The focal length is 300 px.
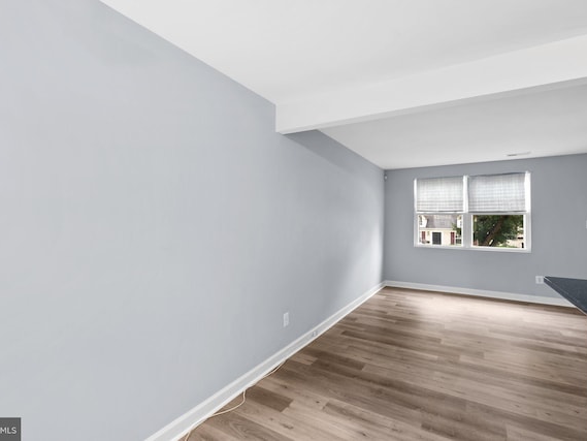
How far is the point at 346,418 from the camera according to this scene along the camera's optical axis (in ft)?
7.01

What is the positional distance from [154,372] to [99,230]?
35.6 inches

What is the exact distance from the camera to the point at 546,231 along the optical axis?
5.21m

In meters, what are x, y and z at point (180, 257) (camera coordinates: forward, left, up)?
(1.91, 0.74, -0.24)

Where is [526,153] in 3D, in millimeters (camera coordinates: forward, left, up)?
(4924, -3640, 1054)

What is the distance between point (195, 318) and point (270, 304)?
2.96ft

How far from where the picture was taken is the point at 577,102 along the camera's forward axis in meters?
2.93

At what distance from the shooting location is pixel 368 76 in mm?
2368

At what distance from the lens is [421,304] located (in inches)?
200

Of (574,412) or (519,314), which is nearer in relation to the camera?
(574,412)

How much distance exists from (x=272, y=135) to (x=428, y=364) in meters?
2.64

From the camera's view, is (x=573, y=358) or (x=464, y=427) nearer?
(x=464, y=427)

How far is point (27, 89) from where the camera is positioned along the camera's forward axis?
1233 mm

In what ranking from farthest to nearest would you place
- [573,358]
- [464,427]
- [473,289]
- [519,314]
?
[473,289]
[519,314]
[573,358]
[464,427]

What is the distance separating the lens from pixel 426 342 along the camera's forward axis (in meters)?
3.52

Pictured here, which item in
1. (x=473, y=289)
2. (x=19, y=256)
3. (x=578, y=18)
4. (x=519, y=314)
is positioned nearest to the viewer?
(x=19, y=256)

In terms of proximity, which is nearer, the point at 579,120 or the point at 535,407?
the point at 535,407

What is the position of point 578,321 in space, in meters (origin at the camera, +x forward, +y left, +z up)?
(4.31, -3.86, -1.37)

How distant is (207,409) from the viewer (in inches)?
83.2

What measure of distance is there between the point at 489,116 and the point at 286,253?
2.55 m

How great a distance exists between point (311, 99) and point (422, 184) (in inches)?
166

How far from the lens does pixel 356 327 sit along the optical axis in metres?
3.94

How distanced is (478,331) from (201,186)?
3.83m
